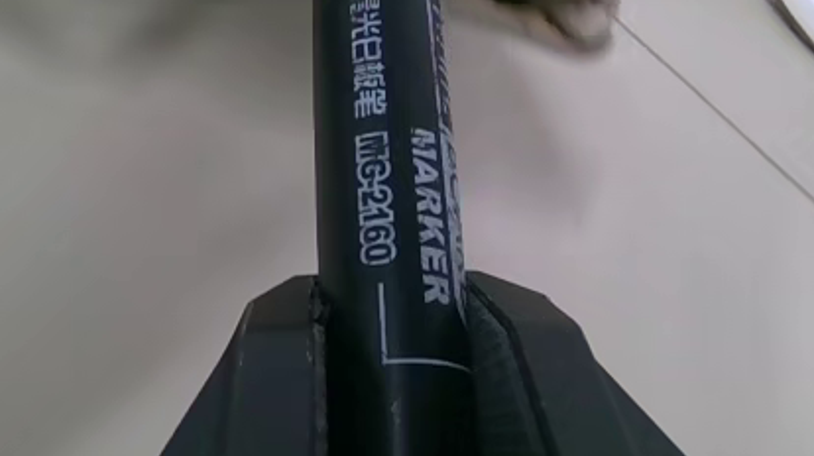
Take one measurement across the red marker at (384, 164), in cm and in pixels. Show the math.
Physical span: about 1.7 cm
Edges: (315, 169), (454, 161)
Apparent span = sqrt((454 - 315)^2 + (169 - 161)^2) = 139 px
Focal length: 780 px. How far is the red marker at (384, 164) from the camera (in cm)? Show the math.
Depth = focal length * physical span / apparent span = 780 * 1.7 / 139 = 9.5 cm
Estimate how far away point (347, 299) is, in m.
0.087
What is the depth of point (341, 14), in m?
0.102
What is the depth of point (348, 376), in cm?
8.4
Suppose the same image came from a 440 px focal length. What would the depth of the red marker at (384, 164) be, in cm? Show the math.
Depth = focal length * physical span / apparent span = 440 * 1.7 / 139 = 5.4 cm
